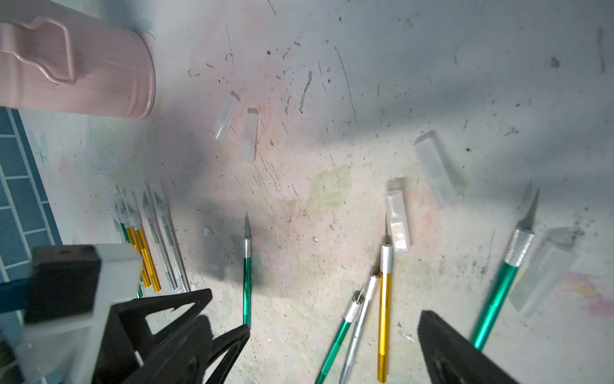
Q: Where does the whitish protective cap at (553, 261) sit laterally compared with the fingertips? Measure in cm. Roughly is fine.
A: right by 13
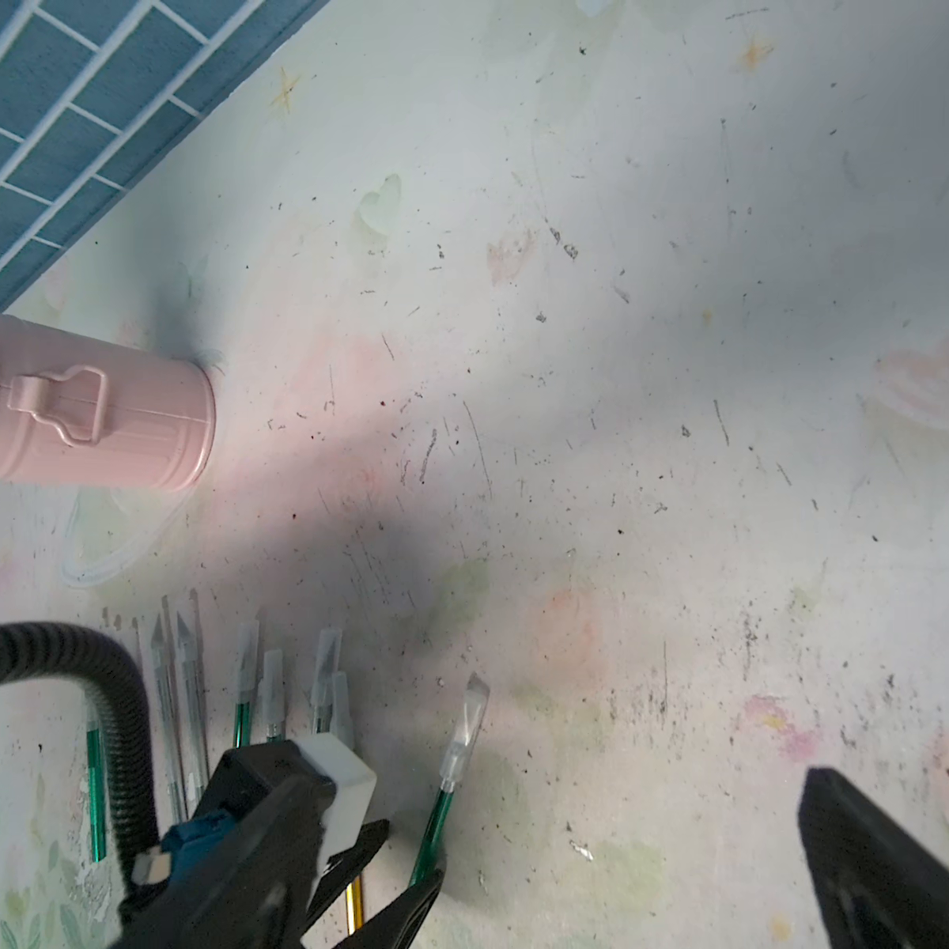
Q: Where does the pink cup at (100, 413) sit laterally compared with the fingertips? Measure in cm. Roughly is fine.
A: left by 27
